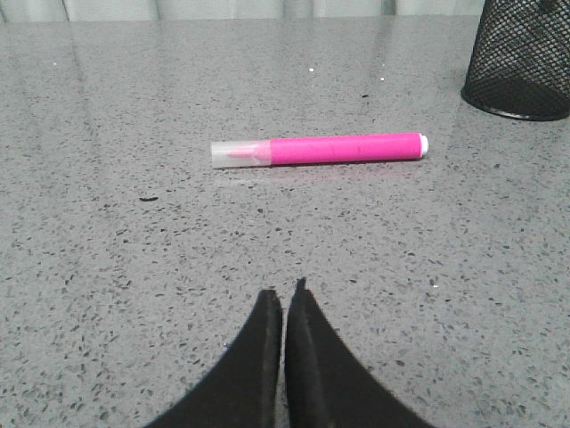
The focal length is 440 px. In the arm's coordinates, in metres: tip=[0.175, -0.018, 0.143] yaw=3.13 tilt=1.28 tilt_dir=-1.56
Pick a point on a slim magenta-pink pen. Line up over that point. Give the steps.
Slim magenta-pink pen: pixel (337, 149)
Going straight down, the gripper lands at: (289, 405)
Error right in the image ≈ 0.031 m
Error up in the image ≈ 0.153 m
Image right, in the arm's axes = (cos(yaw), sin(yaw)) = (cos(3.13), sin(3.13)) = (-1.000, 0.012)
Image up, in the arm's axes = (-sin(yaw), cos(yaw)) = (-0.012, -1.000)
Move = error right · image right + error up · image up = 0.031 · (-1.000, 0.012) + 0.153 · (-0.012, -1.000) = (-0.033, -0.153) m
New position = tip + move = (0.175, -0.018) + (-0.033, -0.153) = (0.142, -0.171) m
Length of the move = √((-0.033)² + (-0.153)²) = 0.157 m
Lined up already (within 0.02 m)? 0.157 ≥ 0.02, so no
